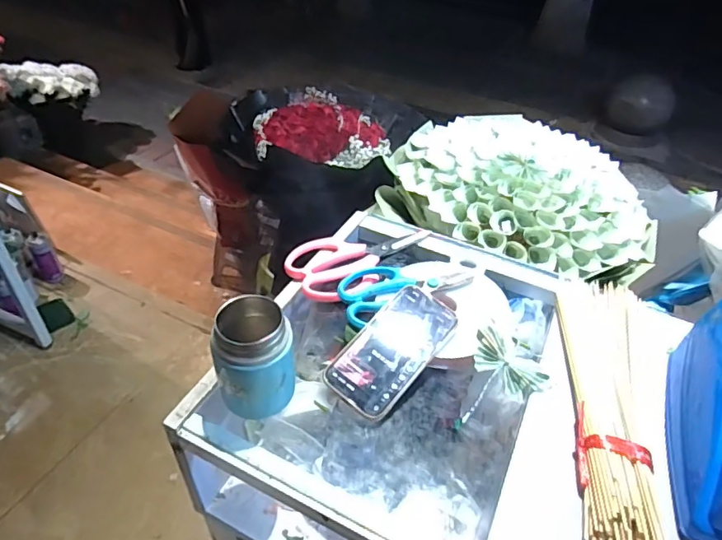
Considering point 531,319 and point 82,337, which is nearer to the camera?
point 531,319

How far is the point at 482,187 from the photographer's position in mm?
889

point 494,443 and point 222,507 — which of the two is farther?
point 222,507

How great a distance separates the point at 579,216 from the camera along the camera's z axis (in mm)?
863

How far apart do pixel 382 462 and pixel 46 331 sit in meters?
1.32

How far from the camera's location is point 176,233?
220.6 cm

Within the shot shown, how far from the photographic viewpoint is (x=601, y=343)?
55.2 cm

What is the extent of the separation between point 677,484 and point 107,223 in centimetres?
221.0

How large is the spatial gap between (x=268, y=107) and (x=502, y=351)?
1.06m

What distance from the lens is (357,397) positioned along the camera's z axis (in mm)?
485

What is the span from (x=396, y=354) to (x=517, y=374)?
0.12m

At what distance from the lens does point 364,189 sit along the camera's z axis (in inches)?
42.66

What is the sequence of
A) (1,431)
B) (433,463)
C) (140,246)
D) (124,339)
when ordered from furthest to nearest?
1. (140,246)
2. (124,339)
3. (1,431)
4. (433,463)

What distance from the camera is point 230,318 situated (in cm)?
44.9

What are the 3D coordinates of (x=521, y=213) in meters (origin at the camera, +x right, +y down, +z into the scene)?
(0.269, -0.095, 0.856)

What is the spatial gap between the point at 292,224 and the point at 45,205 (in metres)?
1.58

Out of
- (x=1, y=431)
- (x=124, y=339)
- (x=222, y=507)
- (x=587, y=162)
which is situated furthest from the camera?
(x=124, y=339)

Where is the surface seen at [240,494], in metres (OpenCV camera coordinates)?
(-0.140, 0.260, 0.589)

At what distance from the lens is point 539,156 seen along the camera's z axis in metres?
0.95

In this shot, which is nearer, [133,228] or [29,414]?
[29,414]

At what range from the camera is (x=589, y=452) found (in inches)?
17.62

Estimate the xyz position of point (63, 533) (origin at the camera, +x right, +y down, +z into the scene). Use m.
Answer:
(-0.642, 0.569, 1.098)

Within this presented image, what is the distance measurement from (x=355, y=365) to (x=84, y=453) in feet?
3.42
